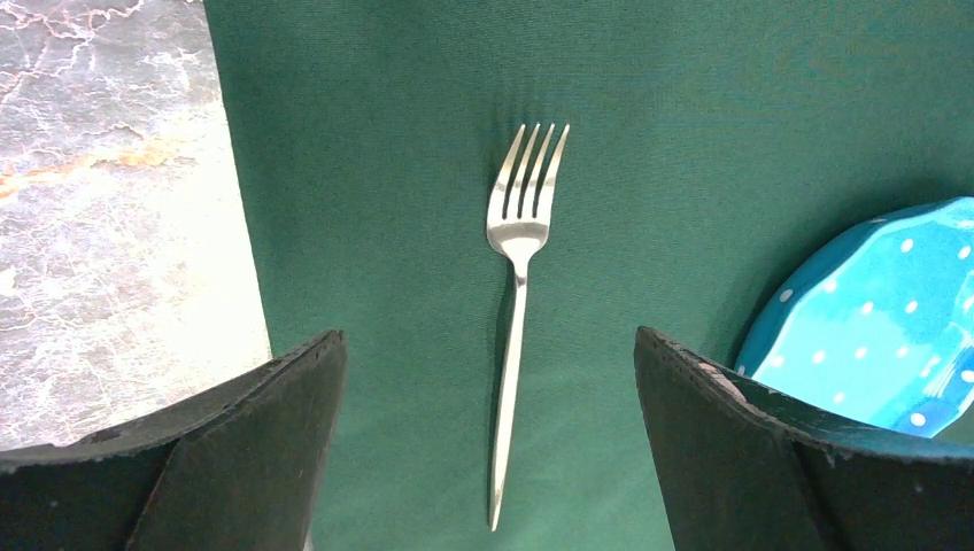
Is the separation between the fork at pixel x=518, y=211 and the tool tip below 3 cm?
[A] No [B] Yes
A
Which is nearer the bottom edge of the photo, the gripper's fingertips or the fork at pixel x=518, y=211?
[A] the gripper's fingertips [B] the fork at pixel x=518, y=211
A
